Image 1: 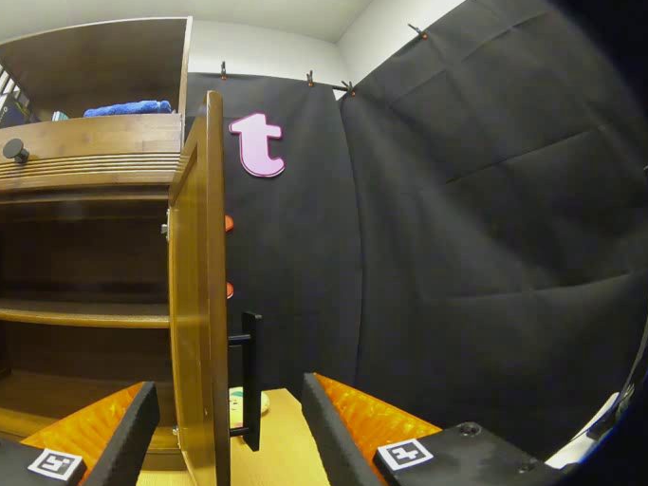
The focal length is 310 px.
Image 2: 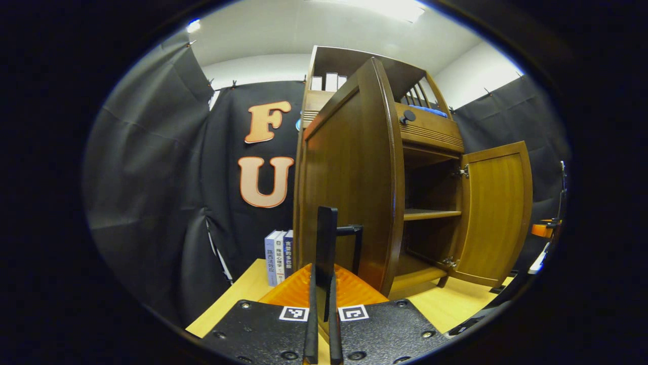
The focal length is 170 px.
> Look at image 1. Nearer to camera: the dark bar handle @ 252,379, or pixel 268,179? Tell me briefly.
Looks like the dark bar handle @ 252,379.
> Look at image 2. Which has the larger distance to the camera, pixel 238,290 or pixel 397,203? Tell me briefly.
The farther one is pixel 238,290.
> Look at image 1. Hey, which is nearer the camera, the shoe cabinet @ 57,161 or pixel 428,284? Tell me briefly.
I'd say the shoe cabinet @ 57,161.
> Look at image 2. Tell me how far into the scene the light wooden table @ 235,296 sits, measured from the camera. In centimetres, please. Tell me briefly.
32.3 cm.
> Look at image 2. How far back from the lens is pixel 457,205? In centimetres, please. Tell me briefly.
About 38.9 cm from the camera.
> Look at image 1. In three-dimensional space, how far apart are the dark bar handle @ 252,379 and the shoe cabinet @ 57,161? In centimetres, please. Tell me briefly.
Roughly 48.2 cm in a straight line.
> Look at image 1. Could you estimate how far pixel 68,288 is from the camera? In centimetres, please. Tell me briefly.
The depth is 54.6 cm.
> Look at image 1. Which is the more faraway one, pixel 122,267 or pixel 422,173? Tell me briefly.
It would be pixel 422,173.
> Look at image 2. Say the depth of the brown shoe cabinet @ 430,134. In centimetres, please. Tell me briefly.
Its depth is about 34.1 cm.
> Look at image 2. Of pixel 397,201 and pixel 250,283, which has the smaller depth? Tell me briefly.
Pixel 397,201 is the nearer one.
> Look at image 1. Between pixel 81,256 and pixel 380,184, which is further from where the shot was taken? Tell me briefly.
Probably pixel 380,184.
